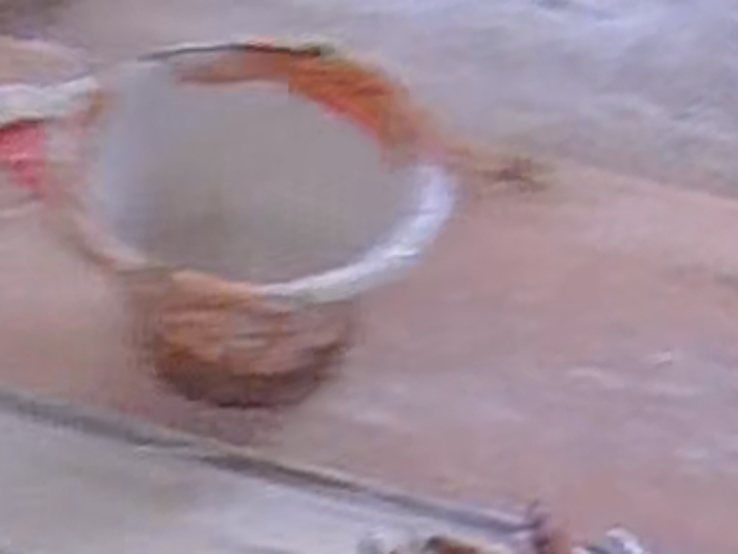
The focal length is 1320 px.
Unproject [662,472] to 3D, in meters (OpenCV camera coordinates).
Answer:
(0.200, 0.133, 0.897)

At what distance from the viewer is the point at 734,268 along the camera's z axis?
1070 mm

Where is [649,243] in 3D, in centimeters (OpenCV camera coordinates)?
(23.1, -2.8, 108.1)

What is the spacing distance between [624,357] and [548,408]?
87 mm

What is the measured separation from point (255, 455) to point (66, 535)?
0.13 m

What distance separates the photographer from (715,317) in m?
1.03

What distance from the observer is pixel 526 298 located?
1.02 metres

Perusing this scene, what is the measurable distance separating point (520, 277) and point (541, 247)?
4.1cm

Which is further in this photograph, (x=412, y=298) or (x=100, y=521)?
(x=412, y=298)

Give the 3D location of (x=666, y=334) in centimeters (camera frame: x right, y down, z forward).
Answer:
(22.8, 4.4, 100.9)

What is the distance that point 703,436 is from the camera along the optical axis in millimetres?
932

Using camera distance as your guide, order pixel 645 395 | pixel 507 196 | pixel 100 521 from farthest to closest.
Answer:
pixel 507 196, pixel 645 395, pixel 100 521

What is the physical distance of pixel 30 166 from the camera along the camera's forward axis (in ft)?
3.54

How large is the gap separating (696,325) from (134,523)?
471mm

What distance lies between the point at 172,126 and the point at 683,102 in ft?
6.43

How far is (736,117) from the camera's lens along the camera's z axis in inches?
105.36

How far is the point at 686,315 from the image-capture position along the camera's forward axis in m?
1.02

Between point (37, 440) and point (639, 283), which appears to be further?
point (639, 283)

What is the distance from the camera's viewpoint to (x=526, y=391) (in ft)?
3.13

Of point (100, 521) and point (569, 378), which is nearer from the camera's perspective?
point (100, 521)

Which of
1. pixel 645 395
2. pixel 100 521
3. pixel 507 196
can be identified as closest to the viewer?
pixel 100 521

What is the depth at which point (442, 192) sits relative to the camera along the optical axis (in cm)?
84.0

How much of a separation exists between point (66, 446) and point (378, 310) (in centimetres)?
26.3
